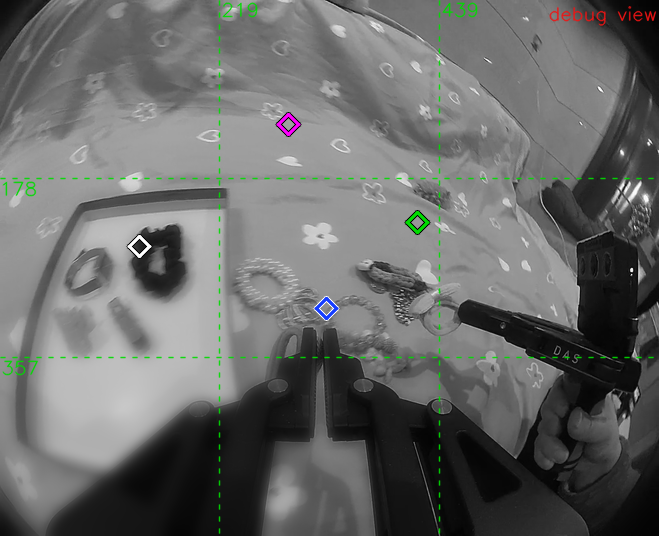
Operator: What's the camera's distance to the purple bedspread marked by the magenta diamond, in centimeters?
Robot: approx. 41.8 centimeters
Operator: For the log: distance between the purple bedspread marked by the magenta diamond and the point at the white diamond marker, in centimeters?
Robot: approx. 35.0 centimeters
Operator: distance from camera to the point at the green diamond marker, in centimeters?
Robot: approx. 37.7 centimeters
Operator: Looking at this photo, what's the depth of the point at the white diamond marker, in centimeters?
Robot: approx. 20.5 centimeters
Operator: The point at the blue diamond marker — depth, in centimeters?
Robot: approx. 23.7 centimeters
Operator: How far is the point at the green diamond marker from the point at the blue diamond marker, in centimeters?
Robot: approx. 23.4 centimeters
